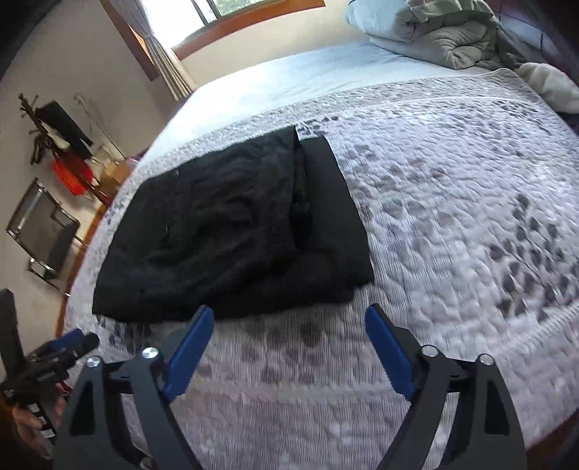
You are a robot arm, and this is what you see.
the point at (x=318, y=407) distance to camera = 15.7 centimetres
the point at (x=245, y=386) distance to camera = 18.3 centimetres
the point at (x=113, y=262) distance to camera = 22.3 centimetres
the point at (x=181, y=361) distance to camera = 7.1 centimetres
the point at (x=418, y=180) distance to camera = 24.0 centimetres
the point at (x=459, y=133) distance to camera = 26.4 centimetres
